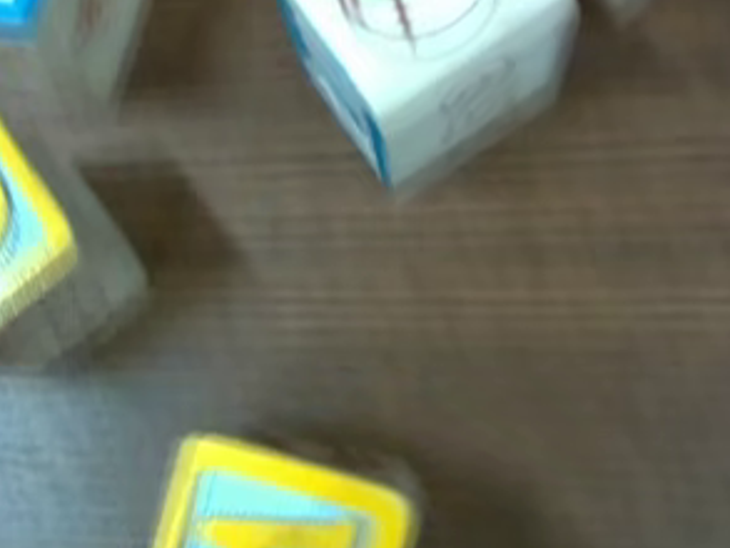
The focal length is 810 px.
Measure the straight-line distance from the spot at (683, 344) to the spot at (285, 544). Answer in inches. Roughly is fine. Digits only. 3
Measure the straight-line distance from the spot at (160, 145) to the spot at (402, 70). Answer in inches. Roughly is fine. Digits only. 2
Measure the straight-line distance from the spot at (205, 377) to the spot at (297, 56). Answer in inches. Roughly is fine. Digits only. 2
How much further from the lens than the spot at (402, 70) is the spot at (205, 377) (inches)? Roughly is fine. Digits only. 1
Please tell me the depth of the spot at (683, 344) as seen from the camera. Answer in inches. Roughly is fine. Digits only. 5
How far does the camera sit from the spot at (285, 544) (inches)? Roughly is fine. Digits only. 4
